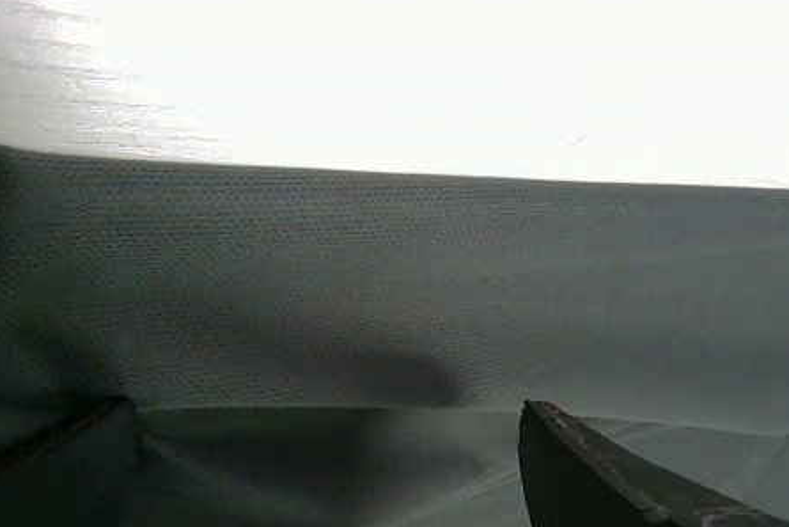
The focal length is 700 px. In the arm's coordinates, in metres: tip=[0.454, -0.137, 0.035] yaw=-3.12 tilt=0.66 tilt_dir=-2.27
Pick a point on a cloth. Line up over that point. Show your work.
Cloth: pixel (330, 343)
Where the gripper would land: (289, 381)
Offset right in the image ≈ 0.011 m
Offset up in the image ≈ 0.008 m
Image right, in the arm's axes = (cos(yaw), sin(yaw)) = (cos(-3.12), sin(-3.12)) = (-1.000, -0.022)
Image up, in the arm's axes = (-sin(yaw), cos(yaw)) = (0.022, -1.000)
Move = offset right · image right + offset up · image up = 0.011 · (-1.000, -0.022) + 0.008 · (0.022, -1.000) = (-0.011, -0.008) m
New position = tip + move = (0.454, -0.137) + (-0.011, -0.008) = (0.443, -0.145) m
Length of the move = √((-0.011)² + (-0.008)²) = 0.014 m
Lined up already (within 0.02 m)? 0.014 < 0.02, so yes
